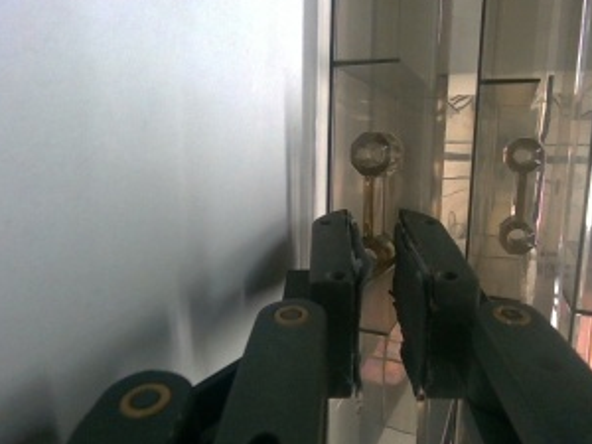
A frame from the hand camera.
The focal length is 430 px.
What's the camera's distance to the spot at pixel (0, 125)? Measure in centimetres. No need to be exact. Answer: Looks like 5 cm.
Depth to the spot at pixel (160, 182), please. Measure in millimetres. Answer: Its depth is about 72 mm.
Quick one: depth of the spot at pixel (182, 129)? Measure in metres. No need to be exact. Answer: Close to 0.08 m.
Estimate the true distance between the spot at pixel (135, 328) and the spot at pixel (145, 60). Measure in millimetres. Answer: Roughly 40 mm in a straight line.
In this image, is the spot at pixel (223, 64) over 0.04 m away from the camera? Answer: Yes
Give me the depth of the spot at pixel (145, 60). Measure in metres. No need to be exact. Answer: 0.07 m.
